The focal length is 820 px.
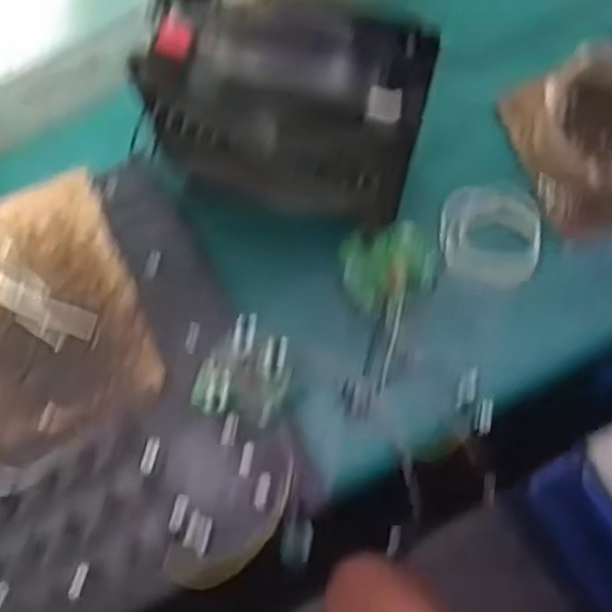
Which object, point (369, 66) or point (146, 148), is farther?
point (146, 148)

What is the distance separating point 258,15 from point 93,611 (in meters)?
0.33

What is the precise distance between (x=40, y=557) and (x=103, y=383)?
0.10 meters

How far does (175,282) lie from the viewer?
0.49 metres

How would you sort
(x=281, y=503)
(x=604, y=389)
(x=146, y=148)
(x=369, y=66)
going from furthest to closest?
(x=604, y=389), (x=146, y=148), (x=281, y=503), (x=369, y=66)

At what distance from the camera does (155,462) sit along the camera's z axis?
0.46m

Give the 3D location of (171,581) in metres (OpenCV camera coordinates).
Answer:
(-0.075, 0.153, 0.448)

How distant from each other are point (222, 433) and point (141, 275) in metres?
0.11

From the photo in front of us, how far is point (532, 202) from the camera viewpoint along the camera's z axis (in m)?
0.51

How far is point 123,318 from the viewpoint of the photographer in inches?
19.12

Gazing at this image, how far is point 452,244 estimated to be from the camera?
0.51m

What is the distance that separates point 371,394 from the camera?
0.49 m

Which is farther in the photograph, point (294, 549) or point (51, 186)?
point (51, 186)

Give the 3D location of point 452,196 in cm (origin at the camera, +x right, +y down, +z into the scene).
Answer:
(9.0, -6.7, 51.8)

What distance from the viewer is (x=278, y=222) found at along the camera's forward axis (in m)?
0.51

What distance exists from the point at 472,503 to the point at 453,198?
68.1 centimetres

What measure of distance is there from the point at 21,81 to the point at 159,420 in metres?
0.25

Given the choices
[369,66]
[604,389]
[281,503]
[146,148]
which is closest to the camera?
[369,66]

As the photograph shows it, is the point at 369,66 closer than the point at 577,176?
Yes

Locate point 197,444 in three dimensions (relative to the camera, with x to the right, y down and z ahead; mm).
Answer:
(-62, 79, 464)

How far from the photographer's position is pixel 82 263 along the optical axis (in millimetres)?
495

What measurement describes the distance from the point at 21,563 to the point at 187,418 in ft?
0.41

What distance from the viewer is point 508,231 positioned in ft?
1.68
